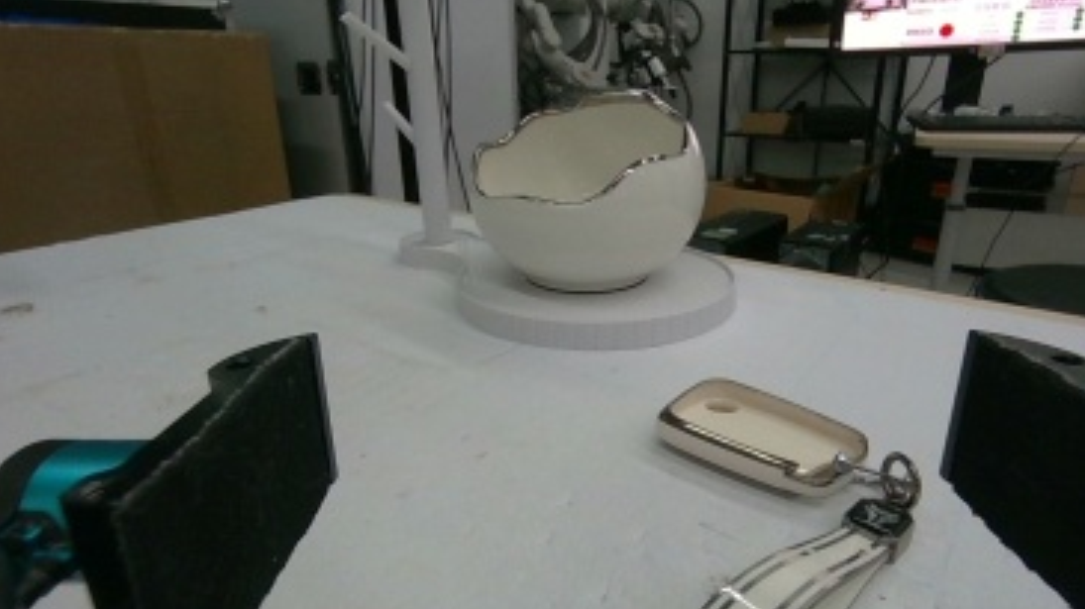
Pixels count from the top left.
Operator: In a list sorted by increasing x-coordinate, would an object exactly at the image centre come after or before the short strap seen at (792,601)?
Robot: before
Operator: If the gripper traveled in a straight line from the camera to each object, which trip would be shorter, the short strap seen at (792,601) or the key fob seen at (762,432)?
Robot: the short strap
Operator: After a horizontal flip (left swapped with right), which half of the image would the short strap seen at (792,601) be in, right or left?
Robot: left
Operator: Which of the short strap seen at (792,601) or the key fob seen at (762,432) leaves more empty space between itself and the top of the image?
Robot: the short strap
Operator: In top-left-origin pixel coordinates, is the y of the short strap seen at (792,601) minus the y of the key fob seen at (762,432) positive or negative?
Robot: positive
